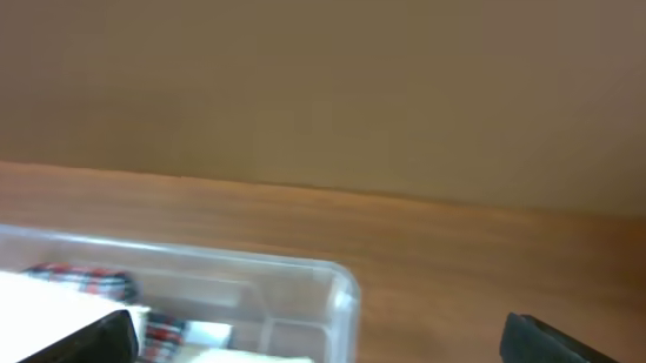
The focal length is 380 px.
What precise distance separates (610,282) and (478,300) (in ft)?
0.55

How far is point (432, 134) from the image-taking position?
431 millimetres

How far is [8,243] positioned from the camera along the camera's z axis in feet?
1.20

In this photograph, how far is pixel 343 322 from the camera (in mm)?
297

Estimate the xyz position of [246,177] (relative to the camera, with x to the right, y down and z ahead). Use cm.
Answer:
(-10.8, -0.5, 54.5)

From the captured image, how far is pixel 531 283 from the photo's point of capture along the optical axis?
451mm

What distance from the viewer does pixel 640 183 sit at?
17.98 inches

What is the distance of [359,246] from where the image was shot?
48.6 centimetres

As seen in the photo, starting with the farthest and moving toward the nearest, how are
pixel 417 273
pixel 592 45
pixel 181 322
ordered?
1. pixel 417 273
2. pixel 181 322
3. pixel 592 45

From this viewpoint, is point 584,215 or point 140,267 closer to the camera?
point 140,267

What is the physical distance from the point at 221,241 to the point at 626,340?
484 millimetres

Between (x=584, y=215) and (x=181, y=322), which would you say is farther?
(x=584, y=215)

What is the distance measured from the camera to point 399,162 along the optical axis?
47.8 centimetres

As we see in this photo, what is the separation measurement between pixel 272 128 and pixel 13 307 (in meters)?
0.29

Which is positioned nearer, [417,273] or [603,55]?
[603,55]

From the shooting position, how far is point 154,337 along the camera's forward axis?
0.35m

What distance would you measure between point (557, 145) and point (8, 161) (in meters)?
0.75

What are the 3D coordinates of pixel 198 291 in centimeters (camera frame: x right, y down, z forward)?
(-12.7, 11.3, 38.8)

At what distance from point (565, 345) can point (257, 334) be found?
0.39m

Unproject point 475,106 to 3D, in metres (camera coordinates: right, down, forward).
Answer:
(0.157, -0.077, 0.390)

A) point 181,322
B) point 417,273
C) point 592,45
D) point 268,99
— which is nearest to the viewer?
point 592,45

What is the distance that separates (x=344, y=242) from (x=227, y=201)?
172 millimetres

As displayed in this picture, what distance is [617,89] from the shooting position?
35.2cm
